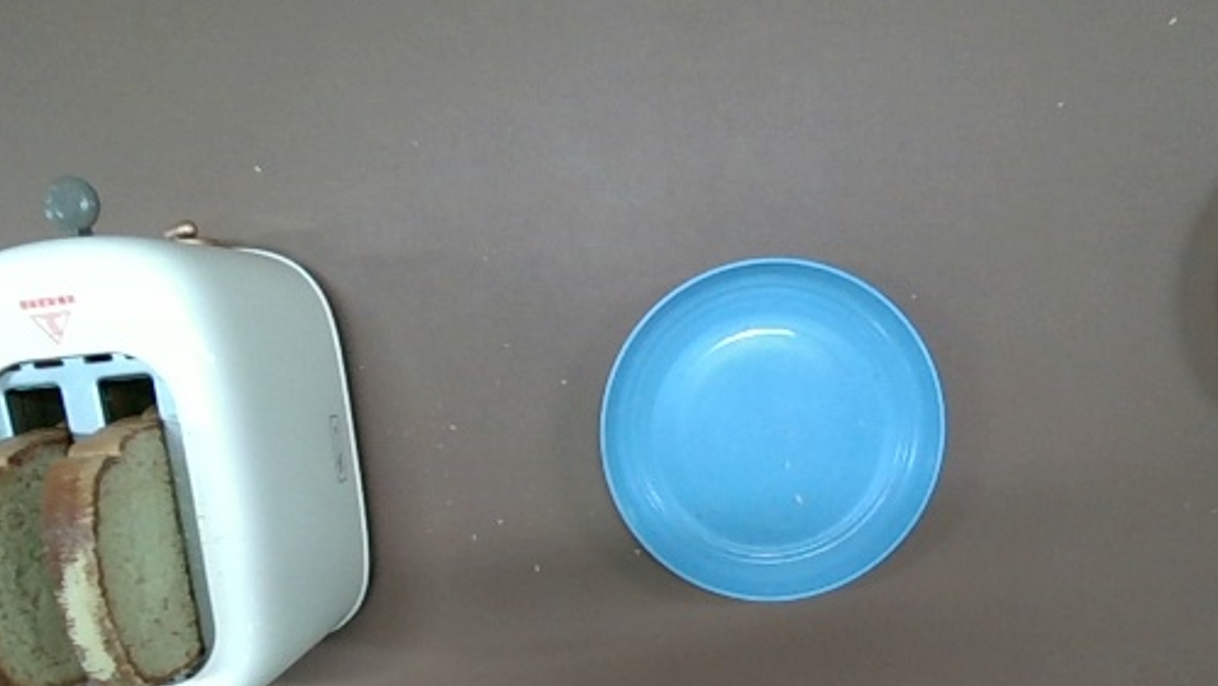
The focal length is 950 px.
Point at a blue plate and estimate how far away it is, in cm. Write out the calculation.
Location: (772, 411)
Edge pixels: (601, 429), (943, 429)
Span in the image = 943 − 601 = 342 px
True span ≈ 19.8 cm
Distance = focal length × true span / span in the image = 950 × 19.8 / 342 = 55.0 cm
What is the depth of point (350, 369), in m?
0.565
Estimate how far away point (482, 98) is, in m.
0.540
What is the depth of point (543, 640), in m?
0.591
